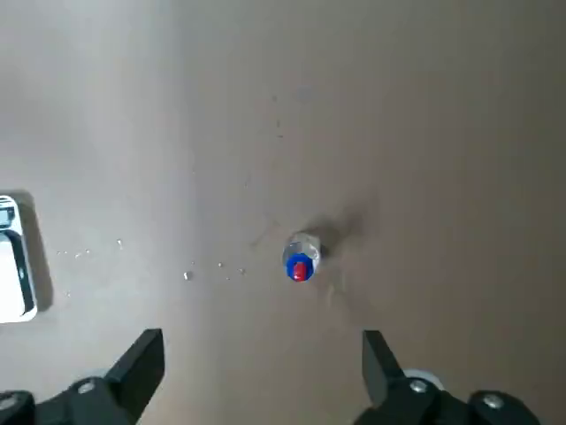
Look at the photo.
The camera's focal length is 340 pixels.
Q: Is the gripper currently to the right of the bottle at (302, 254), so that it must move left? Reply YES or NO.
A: NO.
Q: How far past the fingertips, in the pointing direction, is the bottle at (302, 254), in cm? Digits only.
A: 27.5
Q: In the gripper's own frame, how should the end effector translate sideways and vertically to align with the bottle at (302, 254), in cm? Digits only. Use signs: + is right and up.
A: 3.0, -2.8
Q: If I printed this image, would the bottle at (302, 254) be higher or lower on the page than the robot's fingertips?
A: Higher.
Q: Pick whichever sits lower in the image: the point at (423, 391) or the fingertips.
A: The point at (423, 391).
